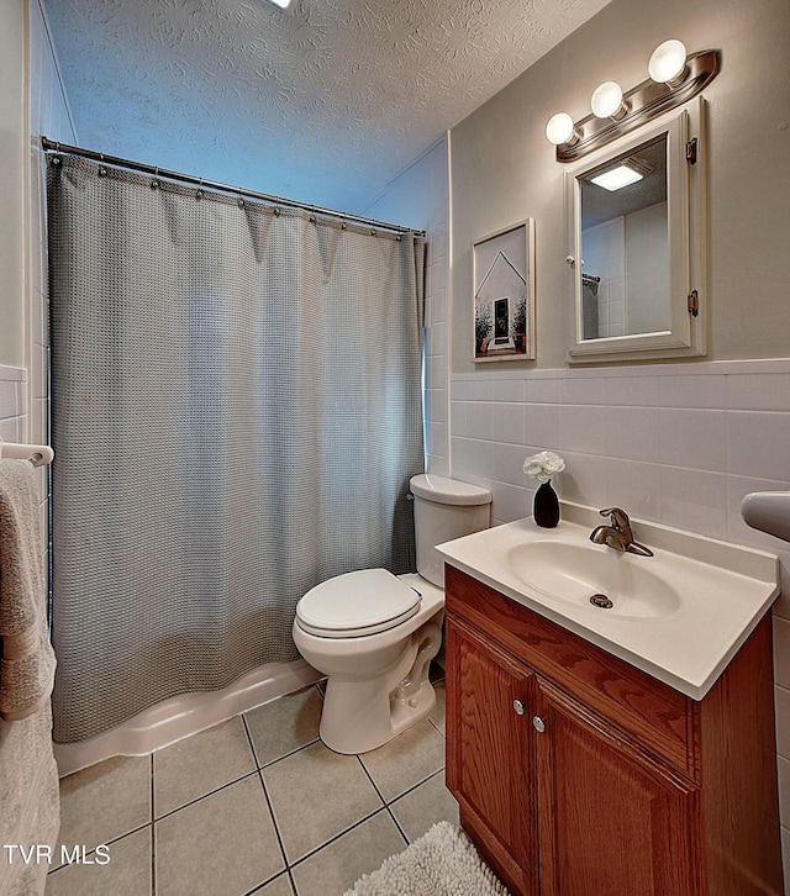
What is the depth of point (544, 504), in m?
1.273
